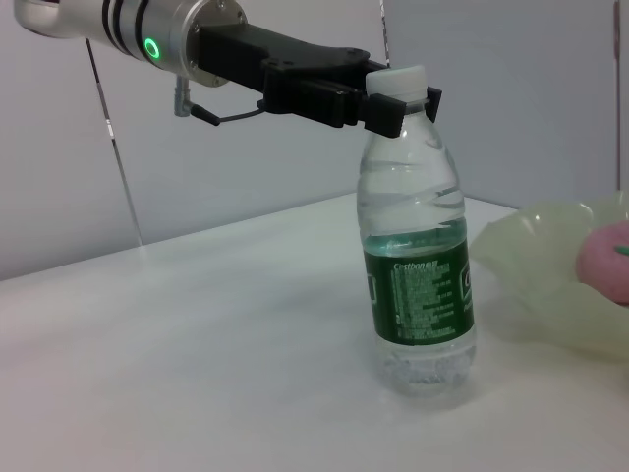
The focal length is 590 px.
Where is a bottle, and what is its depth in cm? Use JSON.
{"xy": [411, 204], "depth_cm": 32.3}
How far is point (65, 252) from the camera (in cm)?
76.7
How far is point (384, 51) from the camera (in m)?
0.86
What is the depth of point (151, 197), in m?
0.79
